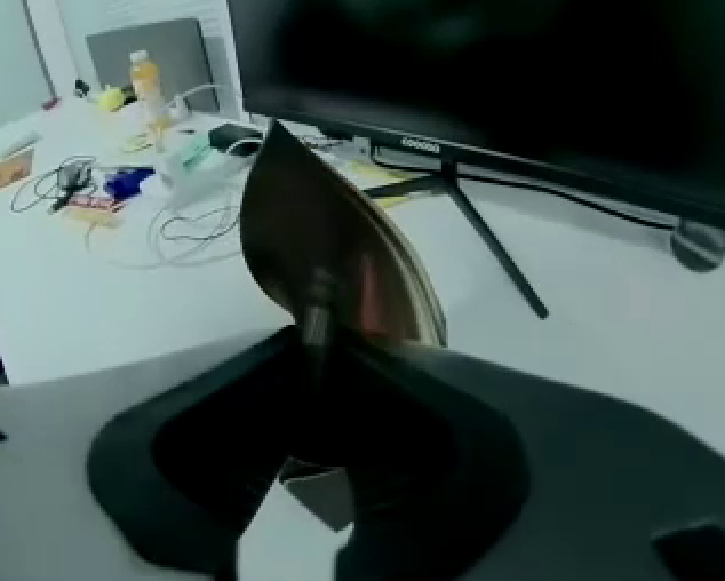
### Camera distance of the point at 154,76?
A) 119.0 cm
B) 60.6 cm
B

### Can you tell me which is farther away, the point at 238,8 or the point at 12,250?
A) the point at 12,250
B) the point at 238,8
A

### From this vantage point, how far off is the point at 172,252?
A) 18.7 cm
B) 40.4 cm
B

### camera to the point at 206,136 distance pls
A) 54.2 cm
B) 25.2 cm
A

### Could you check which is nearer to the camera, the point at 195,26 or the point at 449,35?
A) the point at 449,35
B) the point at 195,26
A

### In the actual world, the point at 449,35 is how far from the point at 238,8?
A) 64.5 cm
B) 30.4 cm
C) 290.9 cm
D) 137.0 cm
B

